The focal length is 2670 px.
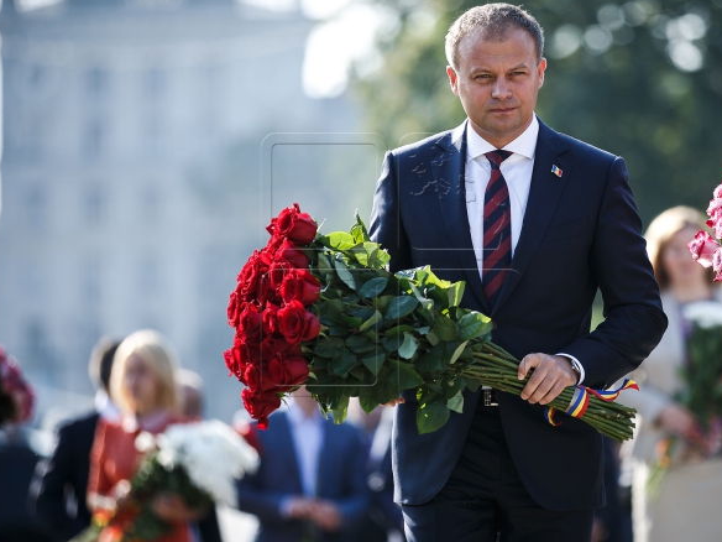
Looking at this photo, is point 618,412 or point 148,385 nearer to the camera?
point 618,412

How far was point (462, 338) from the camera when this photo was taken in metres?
7.77

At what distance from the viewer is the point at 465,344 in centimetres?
774

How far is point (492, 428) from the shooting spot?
27.2 feet

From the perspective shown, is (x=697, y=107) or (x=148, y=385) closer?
(x=148, y=385)

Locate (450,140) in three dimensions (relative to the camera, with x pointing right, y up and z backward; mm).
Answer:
(296, 430, -8785)

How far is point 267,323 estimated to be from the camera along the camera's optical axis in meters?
7.66

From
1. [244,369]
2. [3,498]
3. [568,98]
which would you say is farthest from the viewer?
[568,98]

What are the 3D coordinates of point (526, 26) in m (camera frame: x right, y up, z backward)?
(0.51, 0.76, -8.27)

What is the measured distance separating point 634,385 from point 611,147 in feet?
90.8

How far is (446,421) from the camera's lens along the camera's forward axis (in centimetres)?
803

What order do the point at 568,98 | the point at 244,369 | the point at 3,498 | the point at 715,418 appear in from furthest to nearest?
1. the point at 568,98
2. the point at 3,498
3. the point at 715,418
4. the point at 244,369

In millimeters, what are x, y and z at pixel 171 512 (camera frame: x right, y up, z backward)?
(-1108, -1411, -15580)

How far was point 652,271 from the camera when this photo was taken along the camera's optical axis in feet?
27.8

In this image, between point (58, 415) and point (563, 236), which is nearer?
point (563, 236)

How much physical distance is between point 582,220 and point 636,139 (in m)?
28.5

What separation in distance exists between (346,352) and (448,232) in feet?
2.56

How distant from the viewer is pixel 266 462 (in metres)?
17.6

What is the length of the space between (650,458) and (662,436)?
147 millimetres

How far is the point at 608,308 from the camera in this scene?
334 inches

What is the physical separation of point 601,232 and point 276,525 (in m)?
9.13

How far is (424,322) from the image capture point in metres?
7.82

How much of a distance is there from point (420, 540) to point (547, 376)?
2.71 feet
